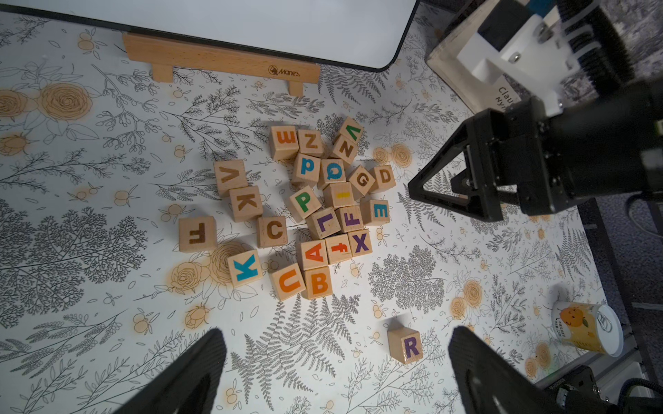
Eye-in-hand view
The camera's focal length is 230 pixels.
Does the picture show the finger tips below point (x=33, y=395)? no
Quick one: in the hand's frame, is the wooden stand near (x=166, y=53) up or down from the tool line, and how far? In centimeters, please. up by 11.0
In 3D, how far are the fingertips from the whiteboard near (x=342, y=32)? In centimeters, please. 31.0
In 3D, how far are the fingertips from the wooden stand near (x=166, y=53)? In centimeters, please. 28.6
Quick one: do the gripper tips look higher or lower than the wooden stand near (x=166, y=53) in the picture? lower
